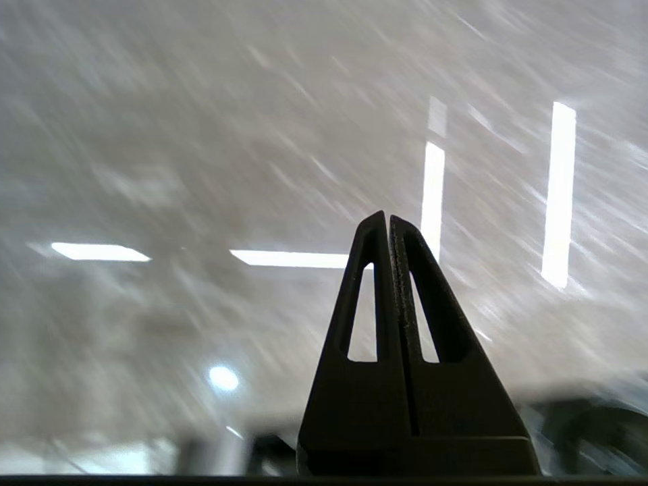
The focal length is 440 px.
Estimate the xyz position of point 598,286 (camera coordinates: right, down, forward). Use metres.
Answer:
(0.253, 0.040, 0.393)

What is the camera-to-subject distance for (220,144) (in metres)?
0.27

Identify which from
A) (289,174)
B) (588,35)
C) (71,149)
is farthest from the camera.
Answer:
(588,35)

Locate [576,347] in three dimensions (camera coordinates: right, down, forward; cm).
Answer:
(22.7, 9.4, 38.3)

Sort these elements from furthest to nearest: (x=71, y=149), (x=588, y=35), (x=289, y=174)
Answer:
(x=588, y=35) > (x=289, y=174) > (x=71, y=149)

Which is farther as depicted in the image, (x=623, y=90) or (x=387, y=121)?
(x=623, y=90)

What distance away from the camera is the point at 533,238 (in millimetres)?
365

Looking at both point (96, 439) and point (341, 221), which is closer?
point (96, 439)

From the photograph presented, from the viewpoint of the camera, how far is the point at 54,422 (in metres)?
0.24

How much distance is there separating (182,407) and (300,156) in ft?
0.56

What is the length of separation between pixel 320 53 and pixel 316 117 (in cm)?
4.3

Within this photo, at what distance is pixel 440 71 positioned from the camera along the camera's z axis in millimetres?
333

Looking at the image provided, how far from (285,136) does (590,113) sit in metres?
0.29

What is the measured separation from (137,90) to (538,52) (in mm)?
319

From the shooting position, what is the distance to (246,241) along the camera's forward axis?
0.28m

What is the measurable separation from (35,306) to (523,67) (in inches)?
15.17

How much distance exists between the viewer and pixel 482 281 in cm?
34.6

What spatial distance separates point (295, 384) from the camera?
0.948 ft

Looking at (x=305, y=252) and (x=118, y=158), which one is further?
(x=305, y=252)

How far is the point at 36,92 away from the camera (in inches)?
9.45

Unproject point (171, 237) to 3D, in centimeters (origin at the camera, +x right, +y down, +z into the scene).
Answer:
(-8.8, -0.3, 26.3)

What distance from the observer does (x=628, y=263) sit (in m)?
0.41

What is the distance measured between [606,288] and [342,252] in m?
0.27
